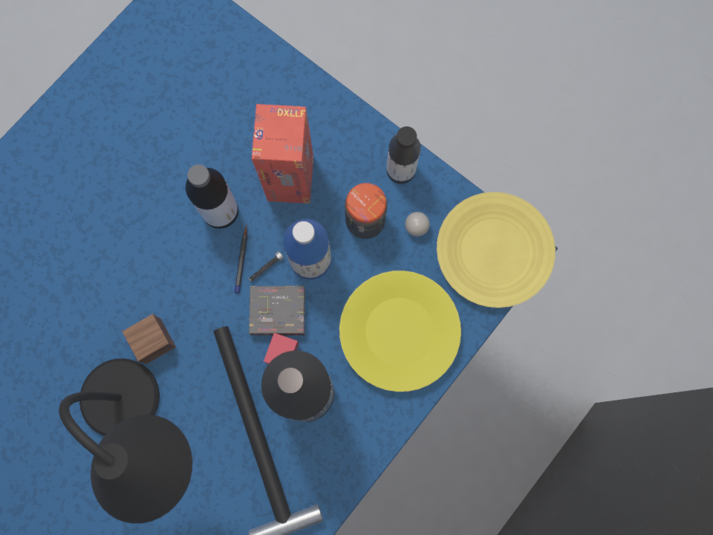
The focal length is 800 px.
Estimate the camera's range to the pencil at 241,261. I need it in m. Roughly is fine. 1.3 m
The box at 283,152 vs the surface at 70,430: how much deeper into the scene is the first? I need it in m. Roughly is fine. 0.2 m
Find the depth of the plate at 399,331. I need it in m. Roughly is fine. 1.3 m
